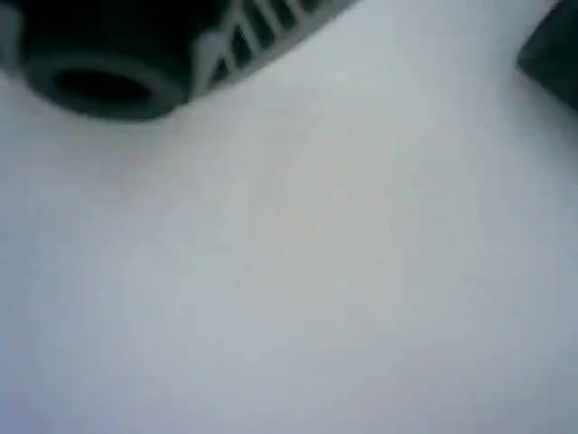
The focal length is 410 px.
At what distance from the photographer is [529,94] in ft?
0.43

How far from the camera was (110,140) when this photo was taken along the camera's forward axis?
144mm

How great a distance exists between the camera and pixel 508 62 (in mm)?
129

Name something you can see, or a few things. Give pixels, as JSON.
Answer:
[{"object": "black sleeve", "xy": [95, 83]}]
